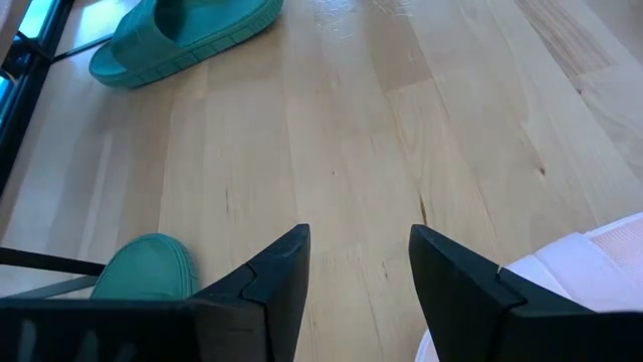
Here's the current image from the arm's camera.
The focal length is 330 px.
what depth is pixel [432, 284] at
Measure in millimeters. 85 mm
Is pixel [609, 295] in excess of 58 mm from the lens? Yes
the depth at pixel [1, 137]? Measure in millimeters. 429 mm
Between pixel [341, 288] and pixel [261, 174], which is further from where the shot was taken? Pixel [261, 174]
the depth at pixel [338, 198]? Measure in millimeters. 268 mm
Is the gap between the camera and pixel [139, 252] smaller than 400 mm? Yes
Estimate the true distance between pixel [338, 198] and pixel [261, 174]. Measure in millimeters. 80 mm
